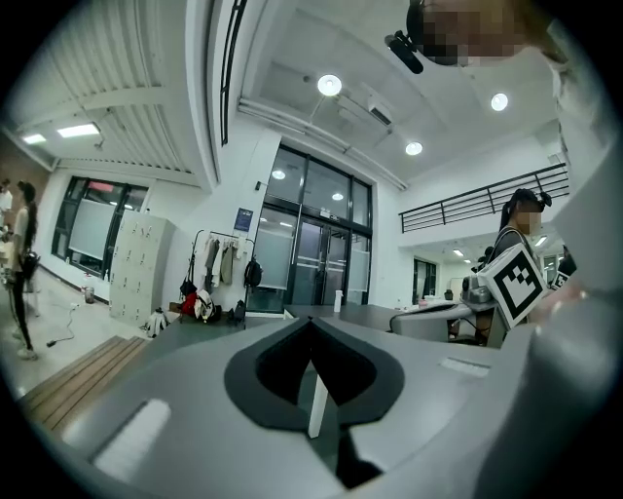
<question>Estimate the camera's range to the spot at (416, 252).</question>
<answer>It's roughly 5.98 m from the lens.</answer>
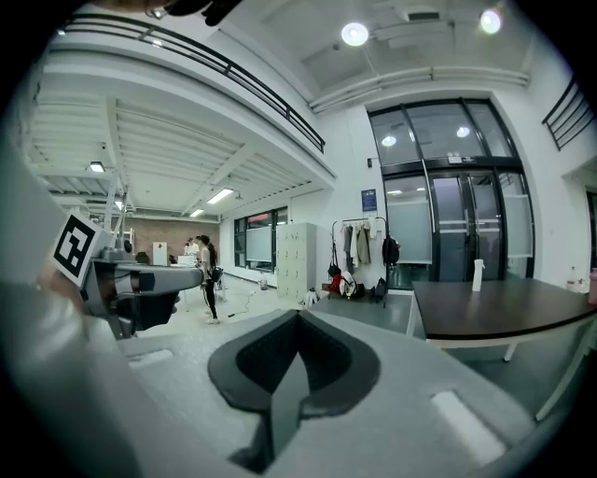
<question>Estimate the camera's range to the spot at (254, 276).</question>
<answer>It's roughly 4.79 m from the lens.</answer>
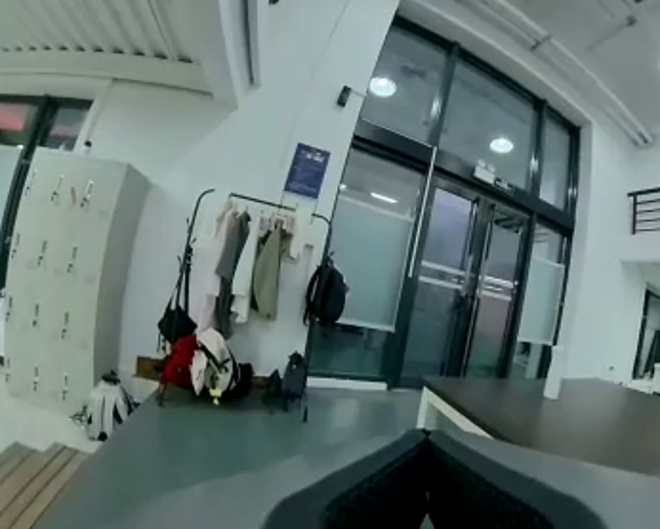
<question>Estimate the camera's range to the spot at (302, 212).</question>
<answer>It's roughly 2.36 m from the lens.</answer>
